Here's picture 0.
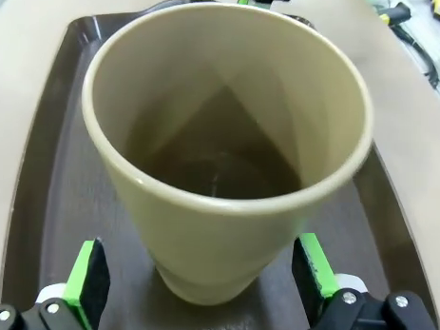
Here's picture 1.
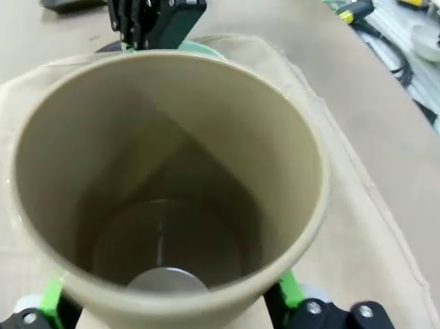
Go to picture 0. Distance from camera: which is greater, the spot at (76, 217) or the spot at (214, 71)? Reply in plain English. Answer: I think the spot at (76, 217).
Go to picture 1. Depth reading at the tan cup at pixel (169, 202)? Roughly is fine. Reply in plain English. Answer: Somewhere near 174 millimeters.
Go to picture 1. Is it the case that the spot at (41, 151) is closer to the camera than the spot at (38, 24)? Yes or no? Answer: Yes.
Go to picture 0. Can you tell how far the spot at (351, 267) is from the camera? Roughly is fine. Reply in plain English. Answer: Maybe 236 millimeters.
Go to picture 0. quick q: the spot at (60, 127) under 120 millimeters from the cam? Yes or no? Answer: No.
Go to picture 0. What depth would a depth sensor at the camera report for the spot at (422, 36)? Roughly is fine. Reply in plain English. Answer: About 746 millimeters.
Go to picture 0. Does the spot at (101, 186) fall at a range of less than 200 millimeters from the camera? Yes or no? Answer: No.
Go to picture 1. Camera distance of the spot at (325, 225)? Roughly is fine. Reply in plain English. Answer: Roughly 257 millimeters from the viewpoint.
